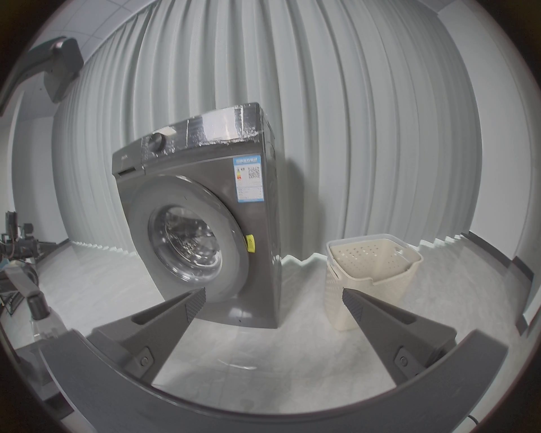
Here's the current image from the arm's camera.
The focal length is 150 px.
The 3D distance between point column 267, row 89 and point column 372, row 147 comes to 70.2 cm.
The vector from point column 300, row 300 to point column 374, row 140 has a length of 103.2 cm.
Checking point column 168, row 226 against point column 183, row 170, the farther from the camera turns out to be point column 168, row 226.
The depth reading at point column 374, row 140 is 71.8 cm.
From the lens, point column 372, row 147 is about 73.5 cm away.
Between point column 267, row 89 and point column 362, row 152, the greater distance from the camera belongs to point column 362, row 152.
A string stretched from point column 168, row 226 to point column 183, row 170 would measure 27.2 cm.
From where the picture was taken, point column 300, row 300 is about 72.2 cm away.
